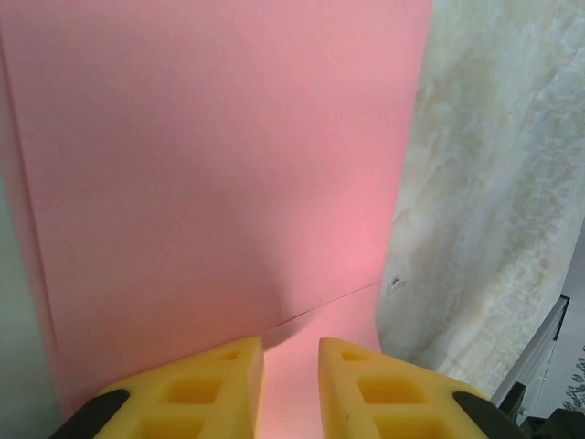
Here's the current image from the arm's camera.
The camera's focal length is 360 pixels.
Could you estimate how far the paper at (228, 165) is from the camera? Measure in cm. 7.1cm
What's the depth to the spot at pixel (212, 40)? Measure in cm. 6.1cm
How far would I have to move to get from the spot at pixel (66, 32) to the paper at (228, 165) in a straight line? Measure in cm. 3.3cm
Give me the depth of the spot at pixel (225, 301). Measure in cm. 8.0cm
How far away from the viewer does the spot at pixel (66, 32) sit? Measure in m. 0.048m
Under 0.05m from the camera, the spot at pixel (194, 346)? No
